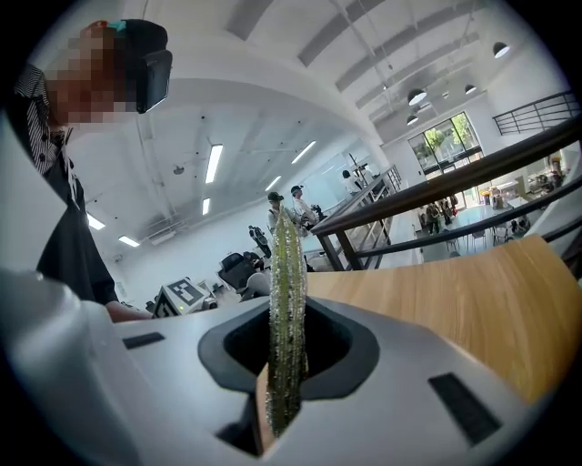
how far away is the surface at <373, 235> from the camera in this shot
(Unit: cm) I'd say 150.2cm.
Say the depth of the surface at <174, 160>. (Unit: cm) The depth is 222.6cm.
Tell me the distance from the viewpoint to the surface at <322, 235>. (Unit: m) I'd estimate 0.828m.
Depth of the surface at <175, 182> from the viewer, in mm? Its depth is about 2856mm.
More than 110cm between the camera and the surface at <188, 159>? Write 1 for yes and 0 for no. 1
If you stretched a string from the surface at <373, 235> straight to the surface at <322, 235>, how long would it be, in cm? 104.6cm
